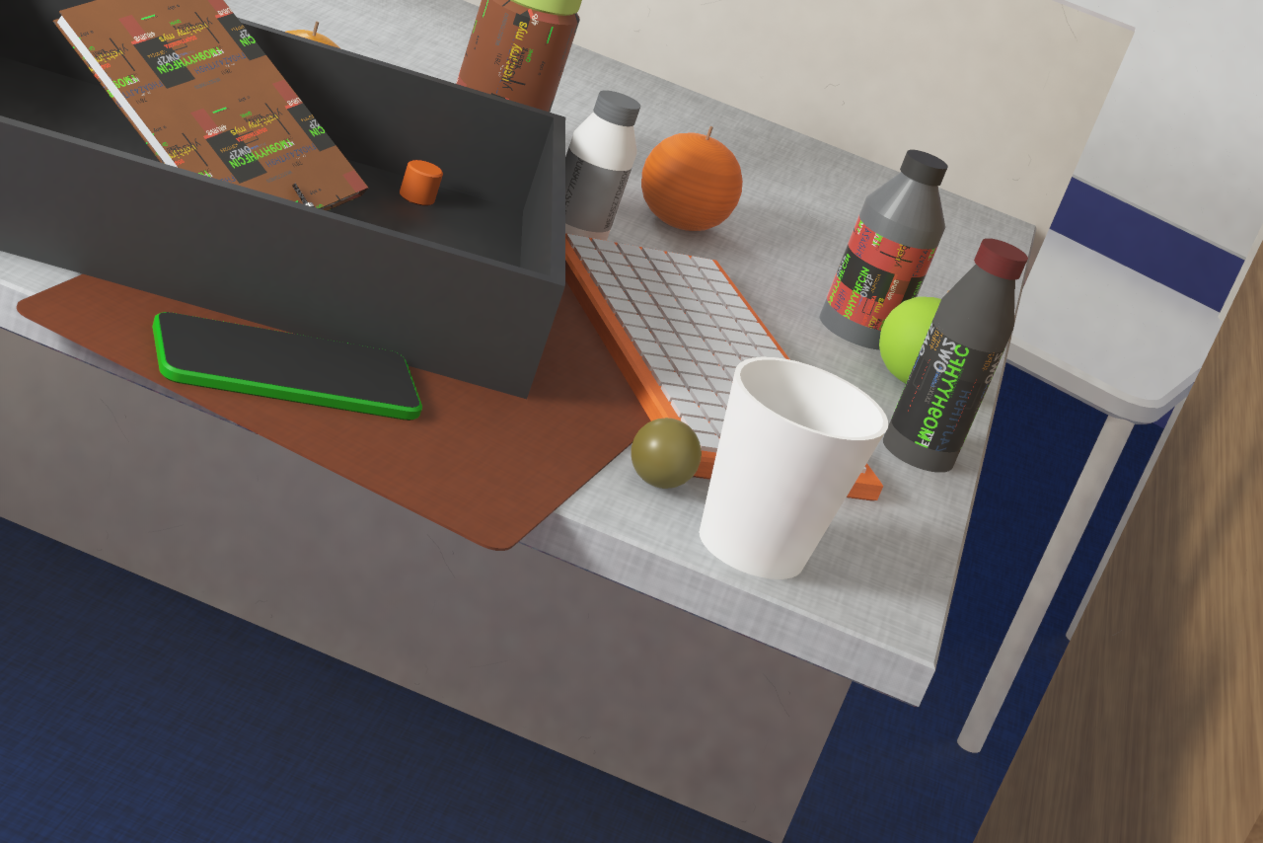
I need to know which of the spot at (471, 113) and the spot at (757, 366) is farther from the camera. Looks like the spot at (471, 113).
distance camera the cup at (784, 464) Depth: 1.18 m.
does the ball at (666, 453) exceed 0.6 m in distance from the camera Yes.
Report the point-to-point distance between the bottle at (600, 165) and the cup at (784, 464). 0.42 m
